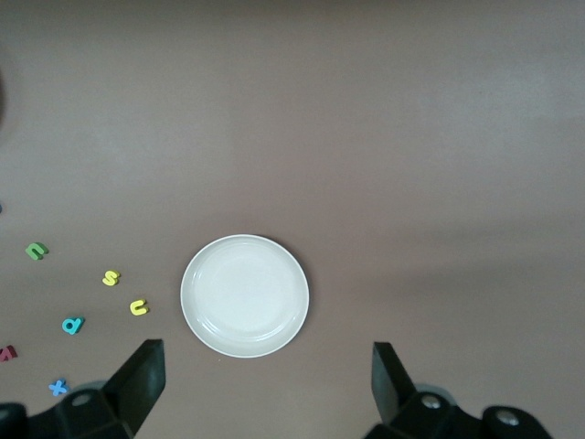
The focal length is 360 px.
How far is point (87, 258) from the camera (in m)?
0.56
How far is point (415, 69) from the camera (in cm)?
51.2
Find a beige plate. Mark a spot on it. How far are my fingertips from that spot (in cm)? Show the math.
Where the fingertips would meet: pixel (271, 349), depth ≈ 16.4 cm
Beige plate: pixel (244, 295), depth ≈ 56.2 cm
Forward = object depth - fingertip depth = 56.2 - 16.4 = 39.8 cm
Right of the fingertips ≈ -6.9 cm
Down from the fingertips ≈ 5.9 cm
Straight-line distance = √(forward² + right² + down²) = √(39.8² + (-6.9)² + 5.9²) = 40.8 cm
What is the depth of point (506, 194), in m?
0.53
